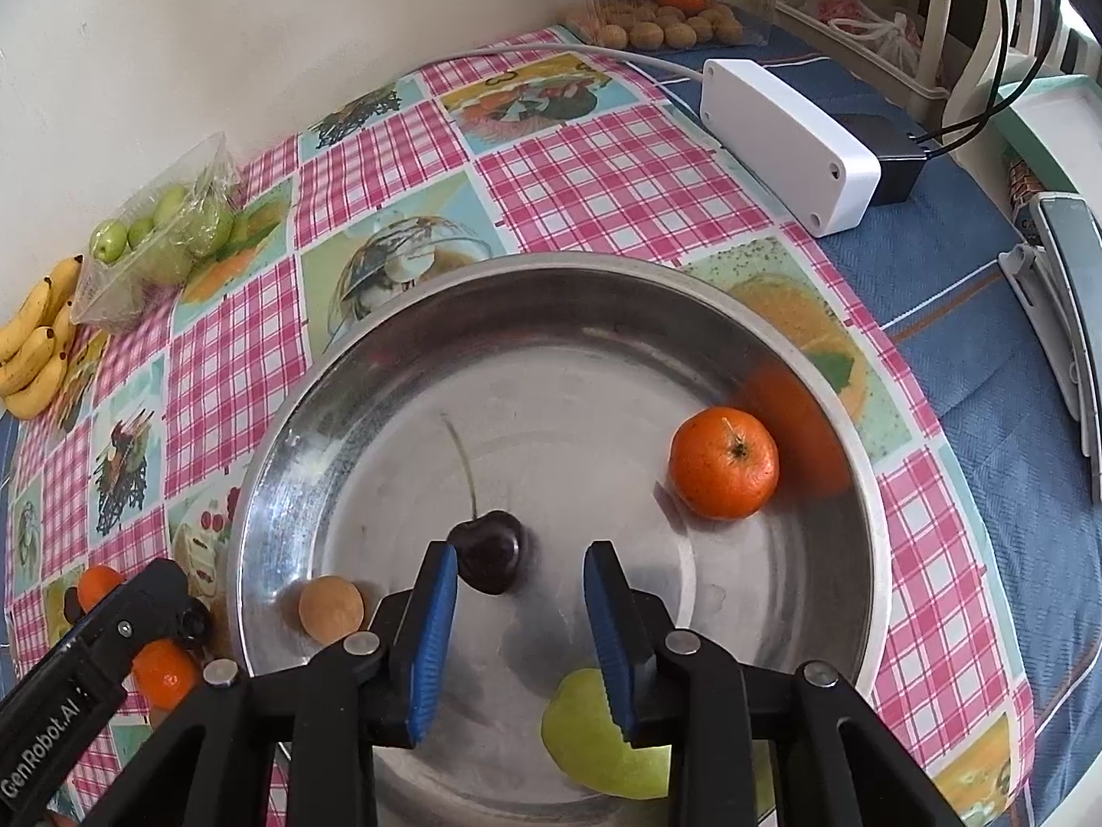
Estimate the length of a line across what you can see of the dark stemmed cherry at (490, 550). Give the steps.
True size ≈ 2.8 cm
Opposite edges: (479, 517), (504, 592)
Apparent size = sqrt((504 - 479)^2 + (592 - 517)^2) = 79 px
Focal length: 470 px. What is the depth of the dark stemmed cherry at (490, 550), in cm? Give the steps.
Depth = focal length * true size / apparent size = 470 * 2.8 / 79 = 16.7 cm
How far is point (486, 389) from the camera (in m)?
0.194
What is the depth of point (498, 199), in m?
0.235
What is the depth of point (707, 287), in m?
0.151
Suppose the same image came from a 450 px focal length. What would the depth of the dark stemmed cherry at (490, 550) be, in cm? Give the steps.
Depth = focal length * true size / apparent size = 450 * 2.8 / 79 = 15.9 cm
